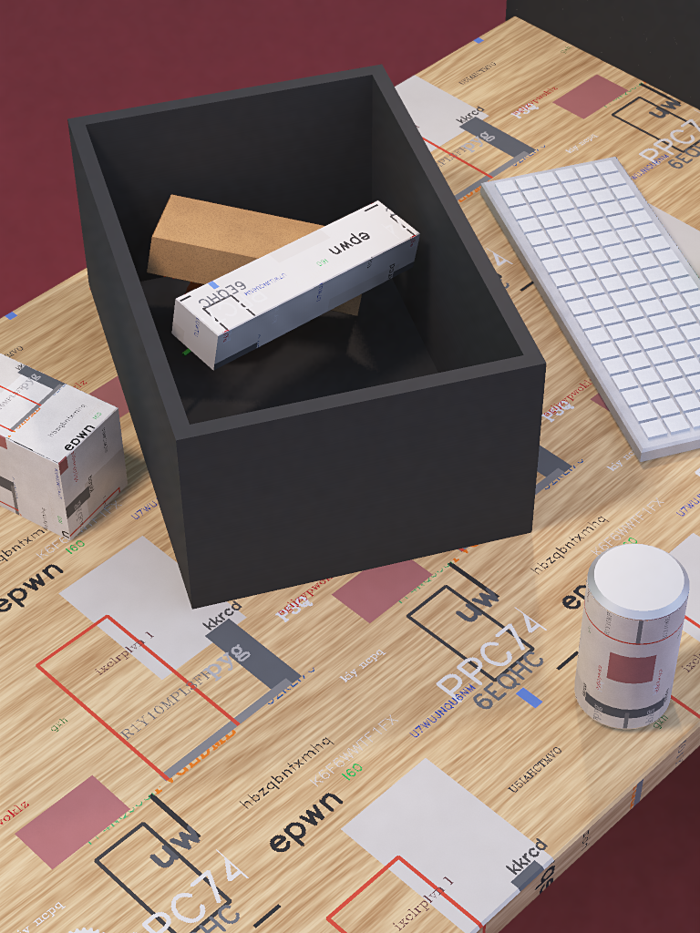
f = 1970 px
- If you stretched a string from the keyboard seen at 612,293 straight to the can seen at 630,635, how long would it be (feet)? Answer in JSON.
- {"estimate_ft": 1.5}
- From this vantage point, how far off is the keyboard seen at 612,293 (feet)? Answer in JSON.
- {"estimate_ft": 5.4}
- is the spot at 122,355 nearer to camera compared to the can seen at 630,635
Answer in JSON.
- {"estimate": false}
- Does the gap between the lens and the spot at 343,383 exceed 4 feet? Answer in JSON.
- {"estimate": true}
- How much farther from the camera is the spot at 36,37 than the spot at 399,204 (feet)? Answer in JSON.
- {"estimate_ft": 5.4}
